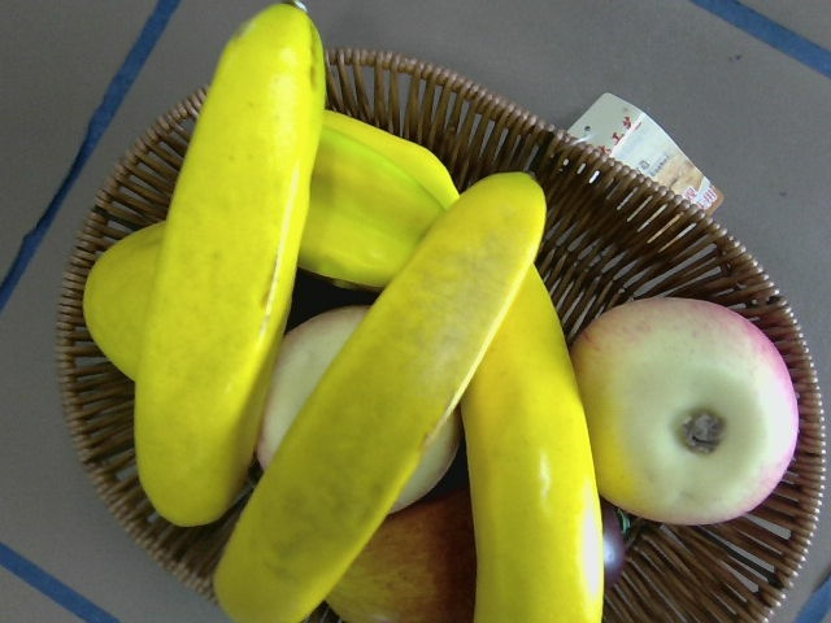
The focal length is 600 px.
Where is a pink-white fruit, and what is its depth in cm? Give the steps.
Pixel: (688, 395)
Endpoints: (667, 297), (713, 522)
Span in pixels = sqrt((713 - 667)^2 + (522 - 297)^2) = 230 px
Actual span ≈ 7.7 cm
Distance = focal length * actual span / span in pixels = 600 * 7.7 / 230 = 20.1 cm
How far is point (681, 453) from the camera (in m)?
0.192
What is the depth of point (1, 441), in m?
0.295
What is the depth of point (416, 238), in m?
0.217
